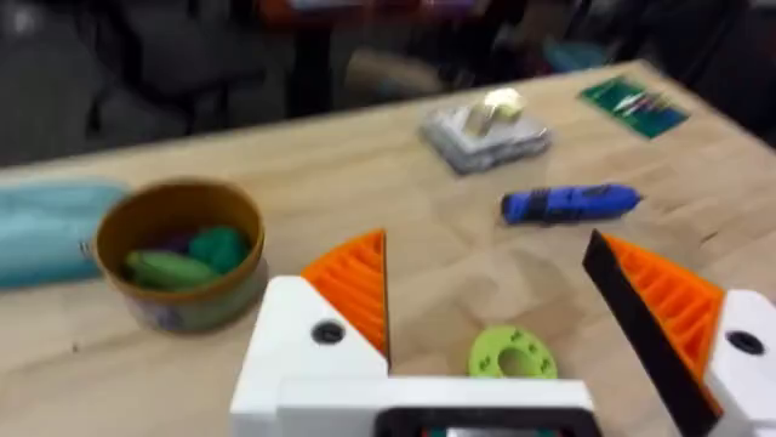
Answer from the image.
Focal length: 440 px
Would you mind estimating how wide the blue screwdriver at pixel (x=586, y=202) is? roughly 1.9 inches
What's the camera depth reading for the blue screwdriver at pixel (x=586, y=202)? roughly 23.5 inches
